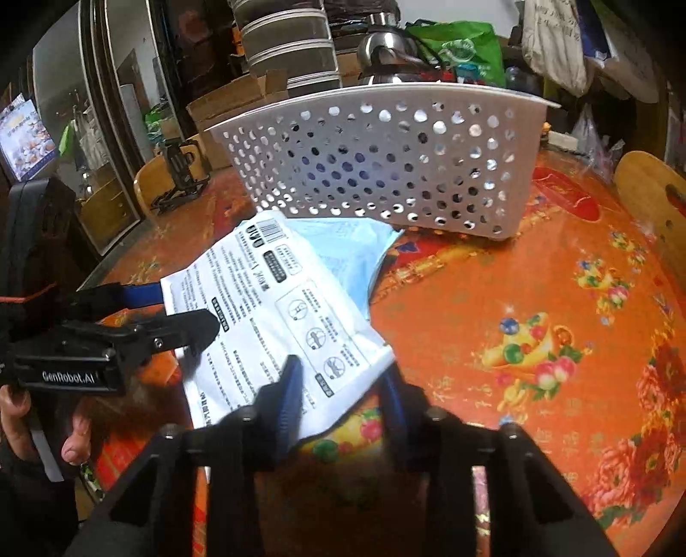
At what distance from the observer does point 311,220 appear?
19.7cm

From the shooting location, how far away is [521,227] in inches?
7.96

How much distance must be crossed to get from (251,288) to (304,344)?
0.05 m

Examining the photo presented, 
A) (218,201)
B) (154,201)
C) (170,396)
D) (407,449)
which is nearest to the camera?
(407,449)

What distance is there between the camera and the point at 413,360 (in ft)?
0.46

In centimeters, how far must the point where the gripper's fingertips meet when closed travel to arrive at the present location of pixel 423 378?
4.4

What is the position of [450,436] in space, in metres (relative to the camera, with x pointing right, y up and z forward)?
(0.033, -0.043, 0.067)

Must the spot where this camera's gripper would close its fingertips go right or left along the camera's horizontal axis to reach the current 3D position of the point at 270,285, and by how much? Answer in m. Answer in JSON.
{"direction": "left", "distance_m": 0.040}

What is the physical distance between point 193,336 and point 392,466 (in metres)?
0.12

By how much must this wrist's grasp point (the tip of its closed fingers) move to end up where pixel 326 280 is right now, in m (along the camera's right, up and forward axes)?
(-0.008, 0.044, 0.006)

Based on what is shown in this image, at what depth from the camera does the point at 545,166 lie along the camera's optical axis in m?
0.30

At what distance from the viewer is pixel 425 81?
338 millimetres

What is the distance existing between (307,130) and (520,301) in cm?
19.4

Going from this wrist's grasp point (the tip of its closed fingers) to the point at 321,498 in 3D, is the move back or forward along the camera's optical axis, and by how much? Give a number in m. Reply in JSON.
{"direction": "back", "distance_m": 0.033}

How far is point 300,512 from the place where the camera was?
3.61 inches

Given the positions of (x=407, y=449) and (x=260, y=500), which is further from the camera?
(x=260, y=500)

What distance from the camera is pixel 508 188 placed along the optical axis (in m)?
0.14

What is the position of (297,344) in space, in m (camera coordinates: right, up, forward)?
(-0.022, -0.025, 0.130)

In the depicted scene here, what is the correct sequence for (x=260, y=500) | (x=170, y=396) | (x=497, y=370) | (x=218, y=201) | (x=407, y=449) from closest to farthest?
1. (x=407, y=449)
2. (x=260, y=500)
3. (x=497, y=370)
4. (x=170, y=396)
5. (x=218, y=201)

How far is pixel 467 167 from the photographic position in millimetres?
146

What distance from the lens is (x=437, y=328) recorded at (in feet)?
0.49

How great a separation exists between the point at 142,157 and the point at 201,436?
102.8 cm

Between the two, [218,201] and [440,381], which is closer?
[440,381]

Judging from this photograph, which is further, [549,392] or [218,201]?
[218,201]

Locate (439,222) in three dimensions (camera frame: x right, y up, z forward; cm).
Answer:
(7.9, 5.8, 19.5)

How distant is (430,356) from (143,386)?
0.21 metres

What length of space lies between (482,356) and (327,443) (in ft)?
0.32
